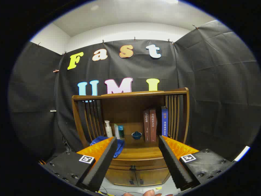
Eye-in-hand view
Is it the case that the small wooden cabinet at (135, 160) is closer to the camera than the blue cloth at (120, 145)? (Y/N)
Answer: Y
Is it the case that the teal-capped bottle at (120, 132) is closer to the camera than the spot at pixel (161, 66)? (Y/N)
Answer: Y
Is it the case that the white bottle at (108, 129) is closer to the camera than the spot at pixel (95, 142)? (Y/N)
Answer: N
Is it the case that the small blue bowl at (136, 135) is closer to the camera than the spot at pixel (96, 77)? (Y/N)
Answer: Y
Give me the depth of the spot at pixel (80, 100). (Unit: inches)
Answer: about 14.4 in
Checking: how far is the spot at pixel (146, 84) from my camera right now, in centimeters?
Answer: about 100.0 cm
